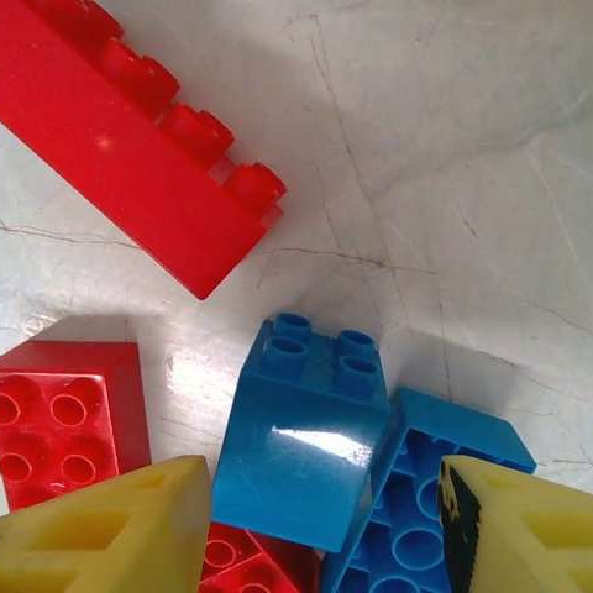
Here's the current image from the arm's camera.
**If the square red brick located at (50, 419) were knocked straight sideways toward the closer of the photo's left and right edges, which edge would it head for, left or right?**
left

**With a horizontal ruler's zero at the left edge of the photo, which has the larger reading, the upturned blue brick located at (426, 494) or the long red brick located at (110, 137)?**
the upturned blue brick

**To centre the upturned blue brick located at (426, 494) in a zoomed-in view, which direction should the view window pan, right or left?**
right

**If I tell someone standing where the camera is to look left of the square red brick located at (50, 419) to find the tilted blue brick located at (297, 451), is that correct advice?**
no

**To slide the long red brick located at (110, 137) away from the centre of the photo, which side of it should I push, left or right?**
right

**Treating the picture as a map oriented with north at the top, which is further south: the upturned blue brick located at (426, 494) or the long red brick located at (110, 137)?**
the upturned blue brick

